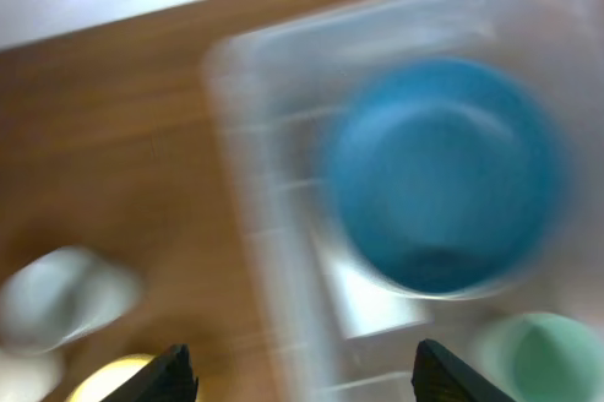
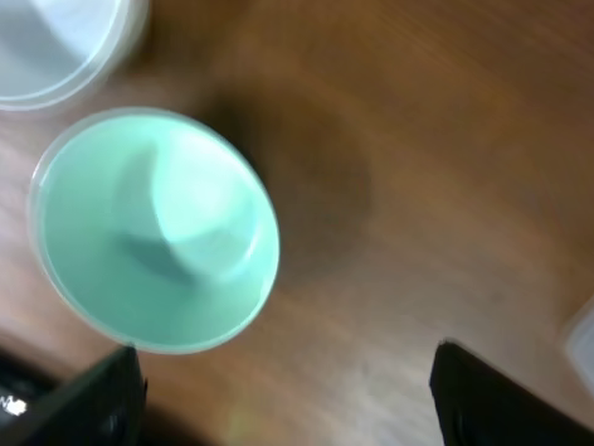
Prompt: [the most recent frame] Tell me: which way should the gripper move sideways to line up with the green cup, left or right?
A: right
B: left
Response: B

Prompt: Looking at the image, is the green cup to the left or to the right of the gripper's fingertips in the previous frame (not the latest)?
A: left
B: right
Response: B

